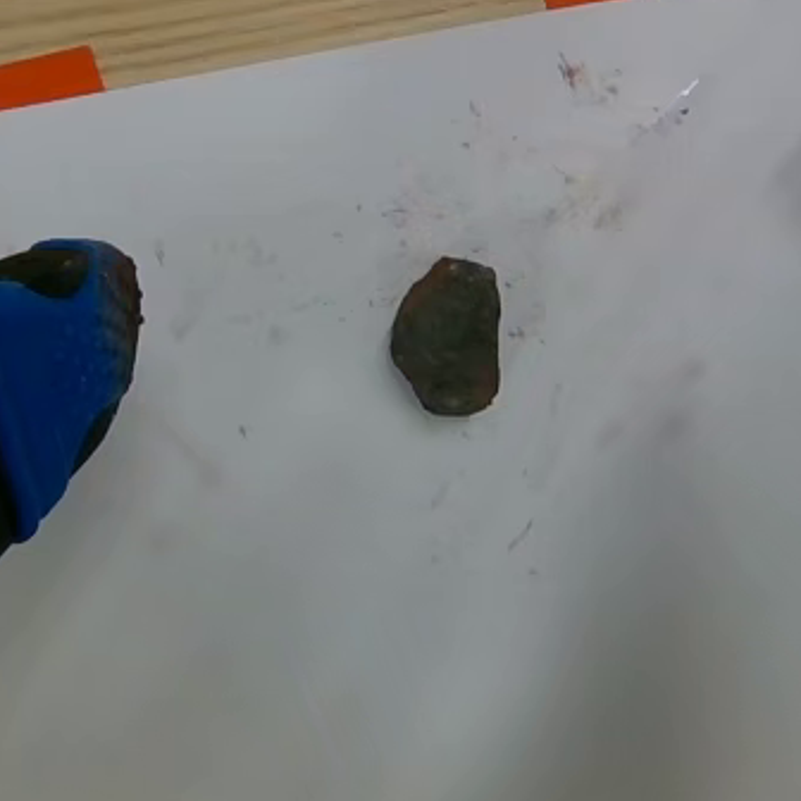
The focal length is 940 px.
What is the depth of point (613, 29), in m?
0.179
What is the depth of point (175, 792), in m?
0.185
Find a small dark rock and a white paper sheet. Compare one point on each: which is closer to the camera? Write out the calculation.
Small dark rock: at (444, 342), depth ≈ 16.5 cm
White paper sheet: at (678, 597), depth ≈ 19.5 cm
Depths: 16.5 < 19.5
Closer to the camera: small dark rock
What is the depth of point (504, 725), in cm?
19.4
